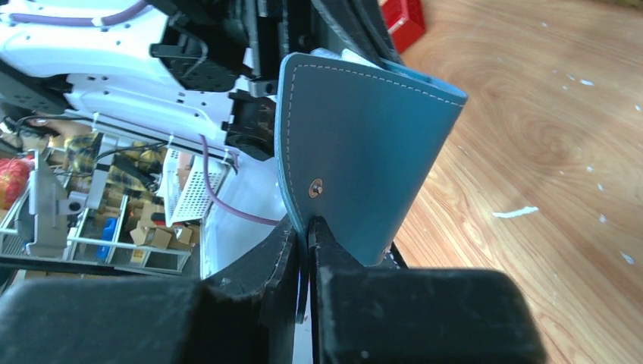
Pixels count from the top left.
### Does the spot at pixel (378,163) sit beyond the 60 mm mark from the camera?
yes

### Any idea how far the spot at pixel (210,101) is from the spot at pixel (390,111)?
366 mm

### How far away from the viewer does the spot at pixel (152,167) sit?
1414 mm

